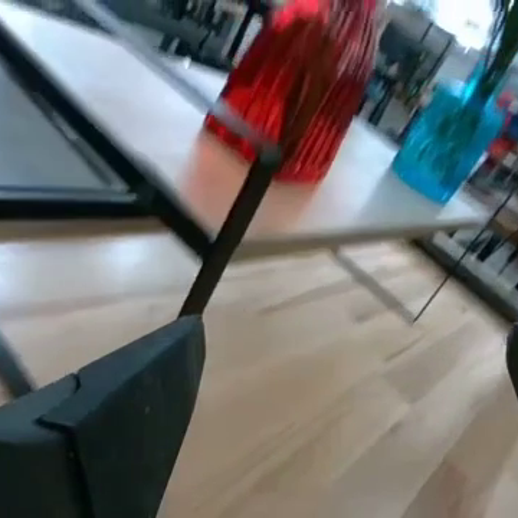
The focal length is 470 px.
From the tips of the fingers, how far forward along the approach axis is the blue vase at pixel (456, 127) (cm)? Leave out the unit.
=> 30.9
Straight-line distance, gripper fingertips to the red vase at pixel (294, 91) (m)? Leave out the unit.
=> 0.145
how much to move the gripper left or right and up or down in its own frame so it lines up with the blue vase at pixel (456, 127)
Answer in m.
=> right by 0.102 / up by 0.029
